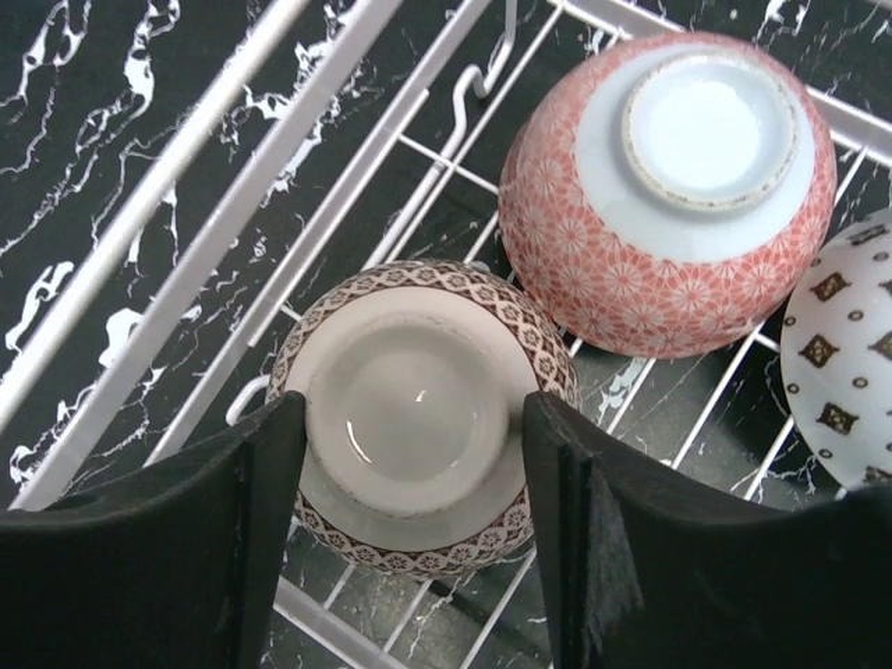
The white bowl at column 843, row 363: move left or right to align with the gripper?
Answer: left
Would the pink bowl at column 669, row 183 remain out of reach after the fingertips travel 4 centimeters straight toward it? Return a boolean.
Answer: true
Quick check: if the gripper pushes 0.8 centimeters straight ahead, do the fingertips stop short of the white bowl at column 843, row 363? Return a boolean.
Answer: true
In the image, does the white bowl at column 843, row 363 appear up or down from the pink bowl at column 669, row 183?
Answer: down
